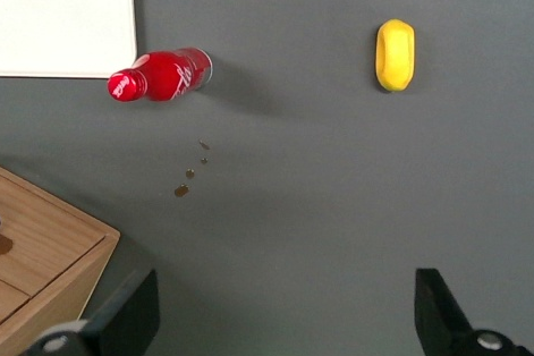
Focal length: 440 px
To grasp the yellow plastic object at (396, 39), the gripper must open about 0.041 m.
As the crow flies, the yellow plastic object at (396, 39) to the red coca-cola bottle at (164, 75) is 0.251 m.
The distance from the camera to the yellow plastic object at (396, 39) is 0.489 m.
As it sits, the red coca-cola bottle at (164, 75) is 0.183 m tall.
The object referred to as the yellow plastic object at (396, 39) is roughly 0.080 m long.
